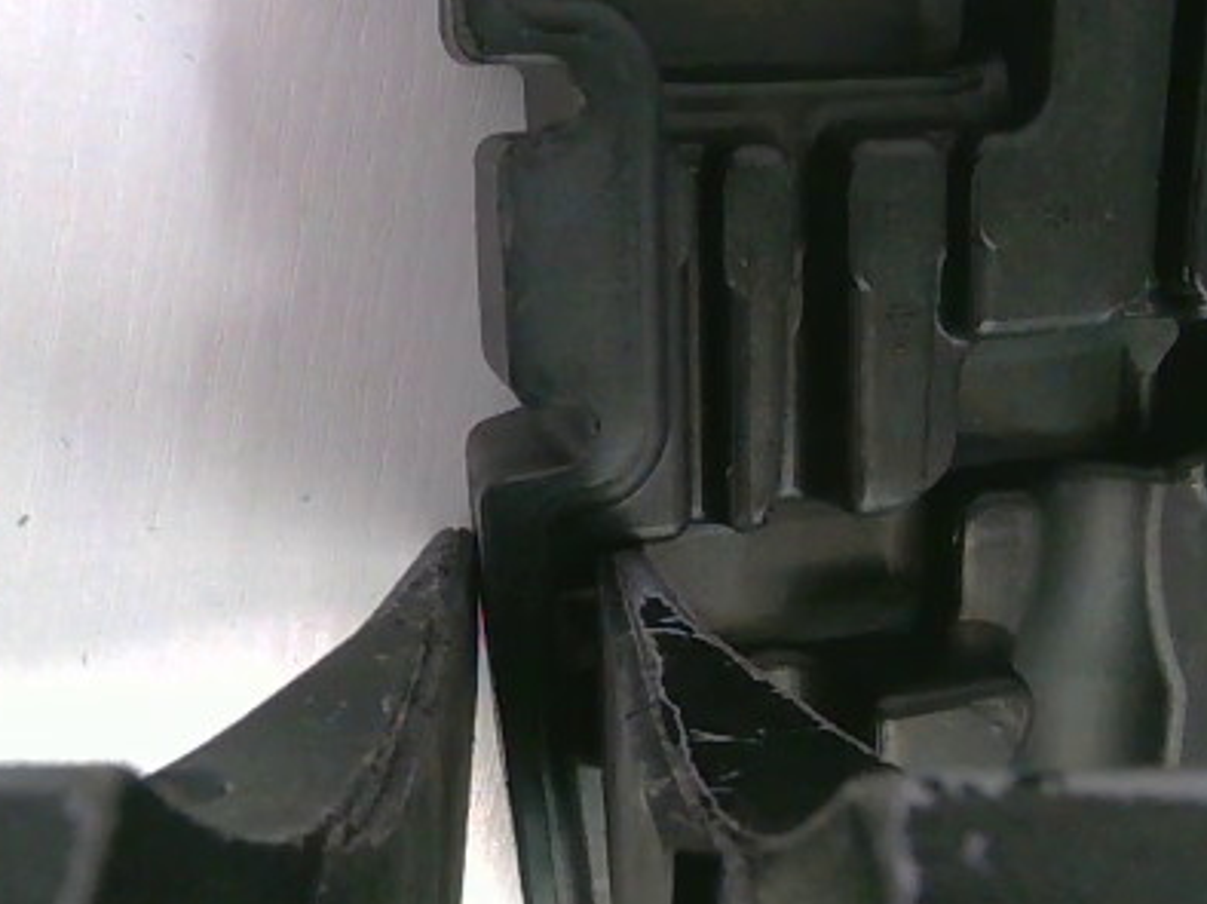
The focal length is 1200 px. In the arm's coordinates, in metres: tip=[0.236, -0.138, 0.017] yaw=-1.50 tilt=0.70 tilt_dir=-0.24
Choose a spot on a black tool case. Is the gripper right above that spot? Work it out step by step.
Black tool case: pixel (1003, 200)
Going straight down, the gripper lands at: (533, 564)
Gap right in the image ≈ 0.049 m
Gap up in the image ≈ 0.045 m
Image right, in the arm's axes = (cos(yaw), sin(yaw)) = (cos(-1.50), sin(-1.50)) = (0.071, -0.997)
Image up, in the arm's axes = (-sin(yaw), cos(yaw)) = (0.997, 0.071)
Move = gap right × image right + gap up × image up = 0.049 × (0.071, -0.997) + 0.045 × (0.997, 0.071) = (0.048, -0.046) m
New position = tip + move = (0.236, -0.138) + (0.048, -0.046) = (0.284, -0.184) m
Distance to move = √(0.048² + (-0.046)²) = 0.066 m
Lined up (within 0.02 m)? 0.066 ≥ 0.02, so no
